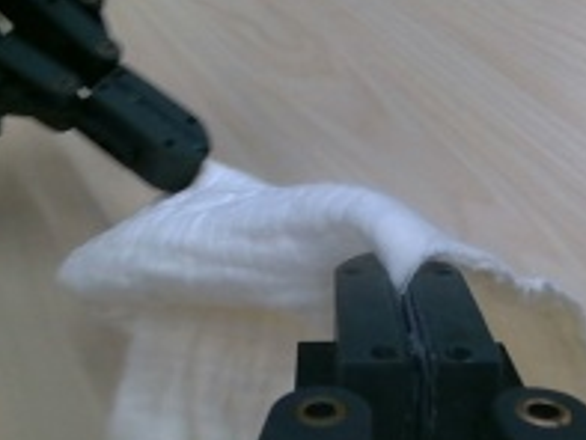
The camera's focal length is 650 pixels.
From where this photo was taken, how far away is the spot at x=60, y=426?
23.5 cm.

The spot at x=307, y=408 and the spot at x=560, y=10: which is further from the camera?
The spot at x=560, y=10.

is the spot at x=218, y=78 more distant from the lens than the spot at x=78, y=52
(Y/N)
Y.

The spot at x=266, y=123 closer than 80 cm to the lens? (Y/N)
Y.

What depth does the camera see the spot at x=444, y=105 at?
31.8 cm.

